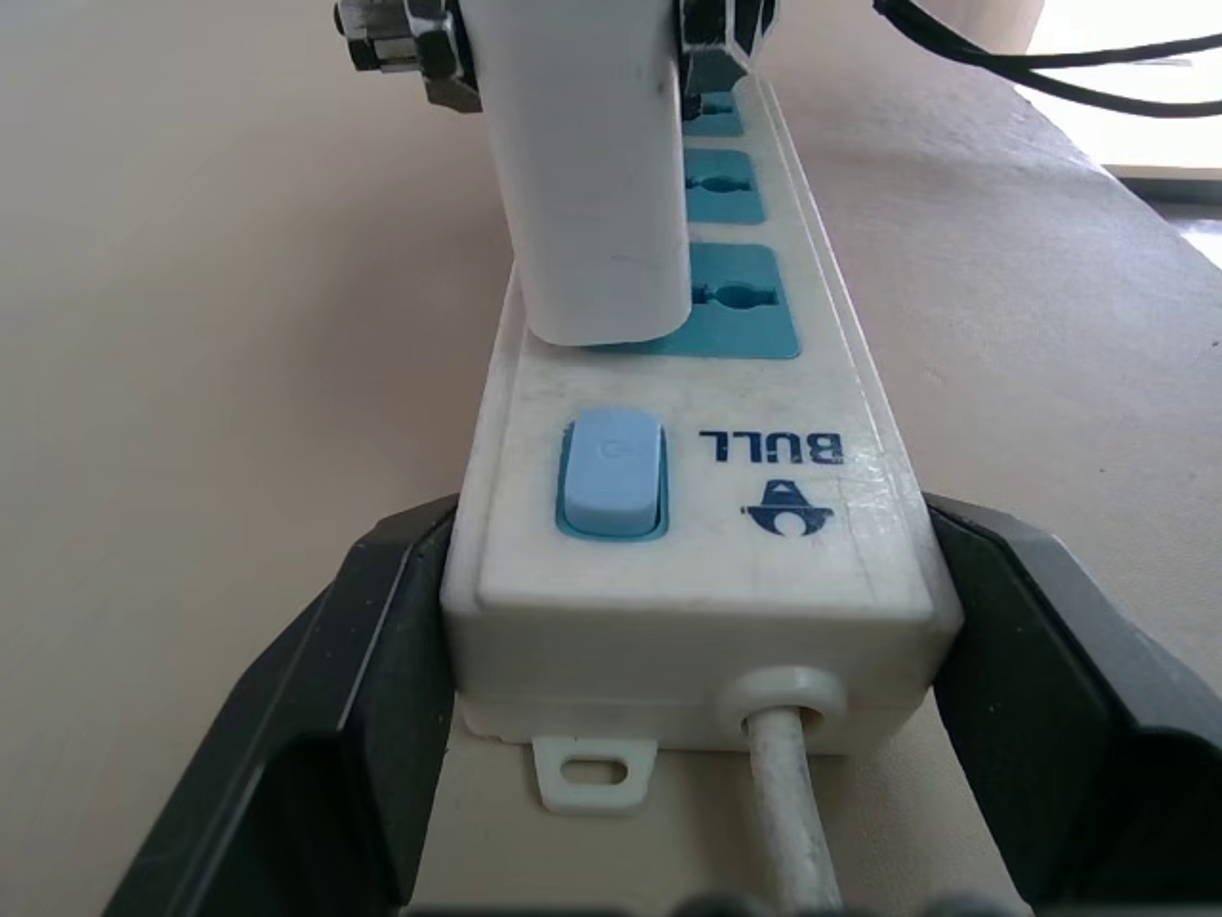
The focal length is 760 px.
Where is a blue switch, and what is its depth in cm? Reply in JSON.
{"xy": [613, 469], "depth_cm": 8.9}
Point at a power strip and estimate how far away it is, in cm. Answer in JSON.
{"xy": [791, 583], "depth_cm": 8.2}
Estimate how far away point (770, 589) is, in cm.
8.2
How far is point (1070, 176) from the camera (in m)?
0.25
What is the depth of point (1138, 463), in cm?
14.6
